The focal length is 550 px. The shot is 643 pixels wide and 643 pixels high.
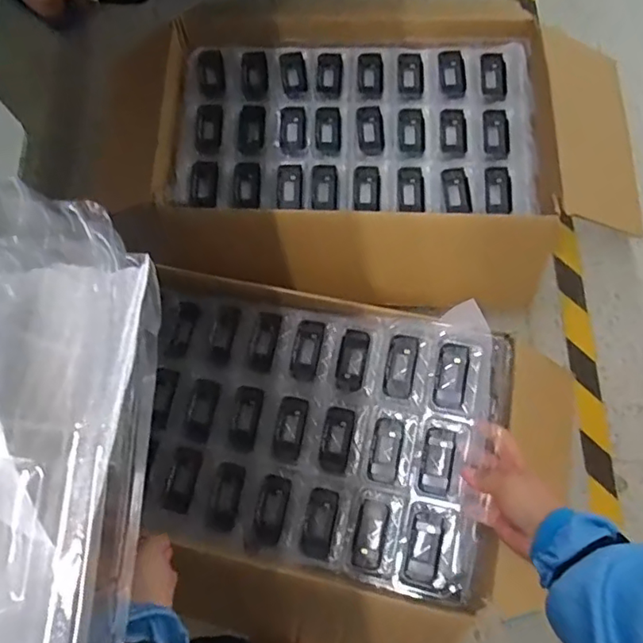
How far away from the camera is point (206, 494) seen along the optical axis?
66.4 centimetres

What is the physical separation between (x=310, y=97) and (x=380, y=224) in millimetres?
230

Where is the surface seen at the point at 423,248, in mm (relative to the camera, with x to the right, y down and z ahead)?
(142, -101, 763)

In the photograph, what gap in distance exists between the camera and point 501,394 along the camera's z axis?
62.1cm

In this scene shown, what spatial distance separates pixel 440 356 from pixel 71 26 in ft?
3.200

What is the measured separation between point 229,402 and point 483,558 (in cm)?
34.3

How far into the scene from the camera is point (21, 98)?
3.593 feet

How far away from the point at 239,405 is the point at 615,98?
715 millimetres

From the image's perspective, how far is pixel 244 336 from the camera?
70.2 centimetres

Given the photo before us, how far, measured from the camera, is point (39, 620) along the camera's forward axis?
122 millimetres

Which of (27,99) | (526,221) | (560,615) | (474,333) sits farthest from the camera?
(27,99)

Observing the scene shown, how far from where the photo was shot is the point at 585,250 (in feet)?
3.121

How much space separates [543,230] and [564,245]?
0.278 meters

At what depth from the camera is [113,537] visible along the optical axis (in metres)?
0.159

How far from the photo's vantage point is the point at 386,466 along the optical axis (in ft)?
2.072

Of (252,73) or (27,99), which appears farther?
(27,99)

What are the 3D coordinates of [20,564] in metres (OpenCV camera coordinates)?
(-0.067, 0.054, 0.122)

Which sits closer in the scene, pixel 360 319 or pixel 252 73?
pixel 360 319

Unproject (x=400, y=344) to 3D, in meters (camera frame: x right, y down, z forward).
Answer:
(0.094, 0.028, 0.653)

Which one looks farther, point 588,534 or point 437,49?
point 437,49

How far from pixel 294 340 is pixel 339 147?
0.297 m

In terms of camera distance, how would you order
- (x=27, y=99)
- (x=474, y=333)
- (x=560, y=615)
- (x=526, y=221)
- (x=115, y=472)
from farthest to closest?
(x=27, y=99), (x=526, y=221), (x=474, y=333), (x=560, y=615), (x=115, y=472)

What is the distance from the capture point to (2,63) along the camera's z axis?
107.3 centimetres
